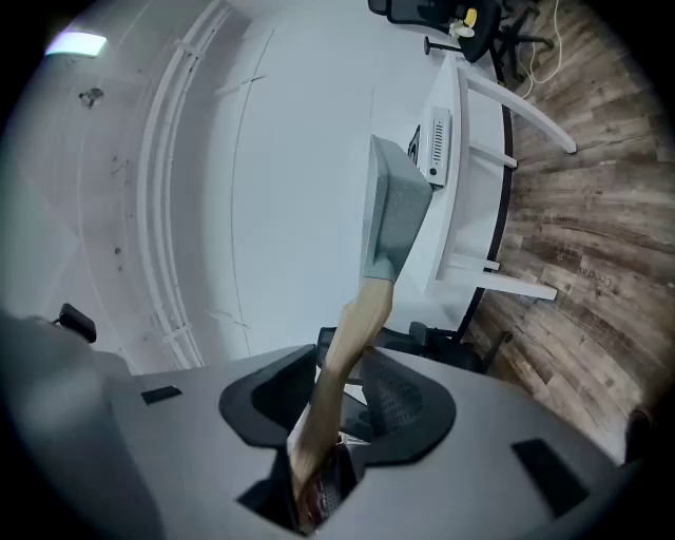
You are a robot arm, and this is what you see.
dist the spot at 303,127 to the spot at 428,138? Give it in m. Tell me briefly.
Measured point to point, the spot at 303,127 and the spot at 428,138 are 1.001 m apart.
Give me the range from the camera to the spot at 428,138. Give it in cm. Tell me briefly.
From where the picture was taken, the spot at 428,138 is about 36.2 cm away.
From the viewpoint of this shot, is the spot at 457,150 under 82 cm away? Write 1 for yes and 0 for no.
1
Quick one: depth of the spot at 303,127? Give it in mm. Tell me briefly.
From the viewpoint of this photo, the spot at 303,127 is 922 mm away.
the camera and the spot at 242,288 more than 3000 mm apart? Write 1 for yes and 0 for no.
0
